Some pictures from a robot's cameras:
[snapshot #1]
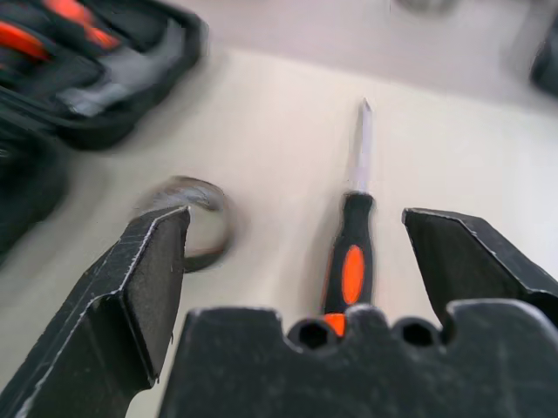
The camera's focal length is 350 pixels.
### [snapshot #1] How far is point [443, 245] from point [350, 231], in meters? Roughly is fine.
Approximately 0.10 metres

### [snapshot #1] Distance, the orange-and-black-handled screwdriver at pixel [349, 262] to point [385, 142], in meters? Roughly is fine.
Approximately 0.12 metres

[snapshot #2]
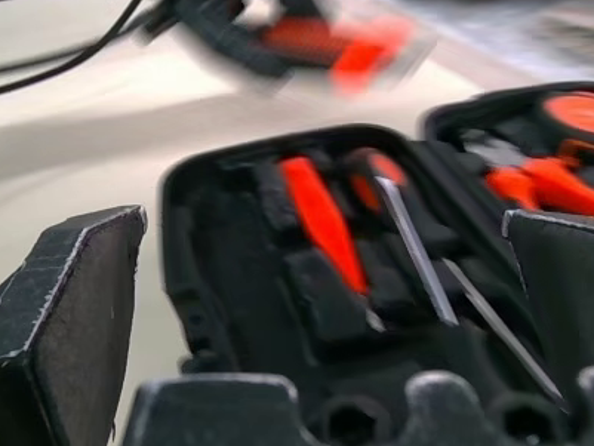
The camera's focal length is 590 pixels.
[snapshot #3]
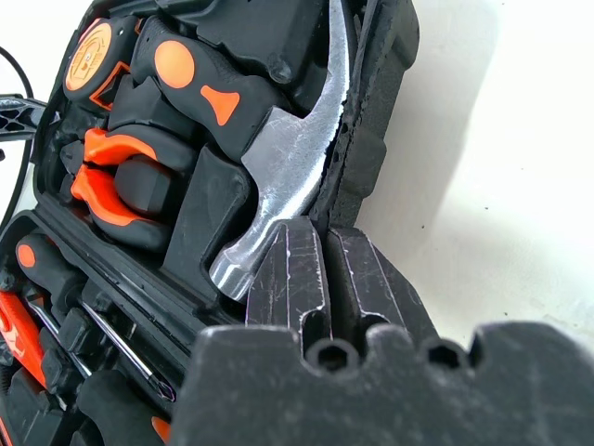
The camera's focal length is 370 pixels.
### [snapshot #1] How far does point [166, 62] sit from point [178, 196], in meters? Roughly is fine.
Approximately 0.11 metres

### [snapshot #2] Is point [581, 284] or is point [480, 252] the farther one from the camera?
Point [480, 252]

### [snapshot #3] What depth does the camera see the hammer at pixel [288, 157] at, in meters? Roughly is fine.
Approximately 0.11 metres

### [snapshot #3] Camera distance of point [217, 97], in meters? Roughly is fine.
Approximately 0.13 metres

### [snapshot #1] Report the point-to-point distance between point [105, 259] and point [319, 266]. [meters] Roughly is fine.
Approximately 0.14 metres

